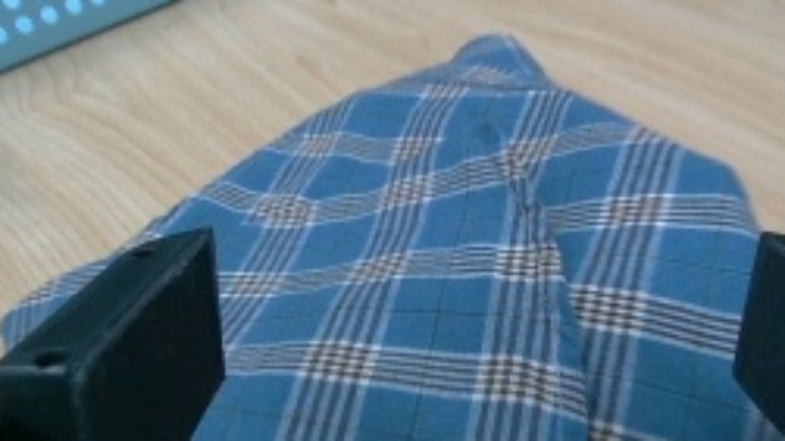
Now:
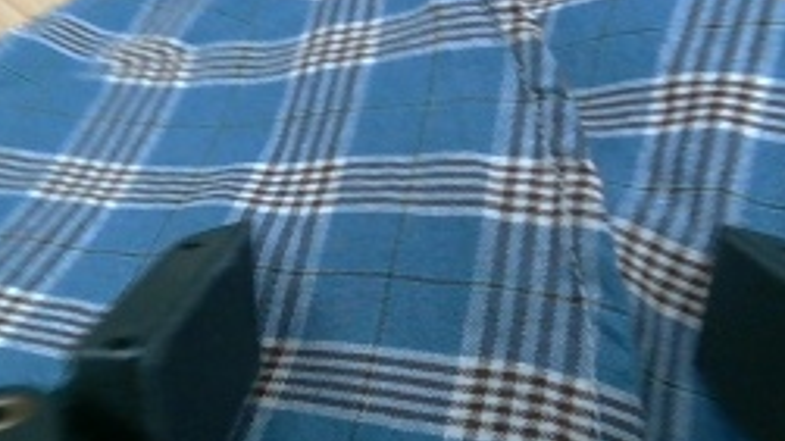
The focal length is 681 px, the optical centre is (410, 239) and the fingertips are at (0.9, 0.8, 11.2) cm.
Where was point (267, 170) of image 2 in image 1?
[363, 262]
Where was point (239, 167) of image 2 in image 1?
[346, 264]
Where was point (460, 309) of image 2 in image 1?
[480, 328]
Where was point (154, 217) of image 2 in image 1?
[295, 298]
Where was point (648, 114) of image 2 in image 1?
[599, 218]
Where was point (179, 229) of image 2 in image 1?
[311, 302]
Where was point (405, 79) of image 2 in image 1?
[448, 208]
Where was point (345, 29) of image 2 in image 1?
[411, 181]
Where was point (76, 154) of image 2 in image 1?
[247, 270]
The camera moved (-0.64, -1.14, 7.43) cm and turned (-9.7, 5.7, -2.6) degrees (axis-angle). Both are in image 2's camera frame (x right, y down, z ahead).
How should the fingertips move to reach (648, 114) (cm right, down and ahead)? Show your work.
In image 1: (599, 218)
Lens distortion: small
Corrected for the turn = (599, 218) rotated by (9.7, -5.7, 2.6) degrees = (534, 110)
Disparity in x = 534 − 648 = -114 px
Pixels from centre = 534 − 410 = 124 px
Depth = (focal length × move right − pixels from centre × move ahead) / disparity = (681 × (-0.64) − 124 × 7.43) / (-114) = (-435.84 − 921.32) / (-114) = -1357.16 / (-114) = 11.9 cm
Right of the camera = (x − centre x) × depth / focal length = (648 − 410) × 11.9 / 681 = 4.2 cm
Down from the camera = (y − centre y) × depth / focal length = (114 − 239) × 11.9 / 681 = -2.2 cm
From the fingertips = (right, down, depth) − fingertips = (4.2, -2.2, 11.9) − (0.9, 0.8, 11.2) = (3.3, -3.0, 0.7) cm
Between the fingers? no
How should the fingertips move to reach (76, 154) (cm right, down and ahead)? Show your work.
In image 1: (247, 270)
Lens distortion: small
Corrected for the turn = (247, 270) rotated by (9.7, -5.7, 2.6) degrees = (173, 144)
Disparity in x = 173 − 76 = 97 px
Pixels from centre = 173 − 410 = -237 px
Depth = (focal length × move right − pixels from centre × move ahead) / disparity = (681 × (-0.64) − (-237) × 7.43) / 97 = (-435.84 − (-1760.91)) / 97 = 1325.07 / 97 = 13.7 cm
Right of the camera = (x − centre x) × depth / focal length = (76 − 410) × 13.7 / 681 = -6.7 cm
Down from the camera = (y − centre y) × depth / focal length = (154 − 239) × 13.7 / 681 = -1.7 cm
From the fingertips = (right, down, depth) − fingertips = (-6.7, -1.7, 13.7) − (0.9, 0.8, 11.2) = (-7.6, -2.5, 2.5) cm
Between the fingers? no
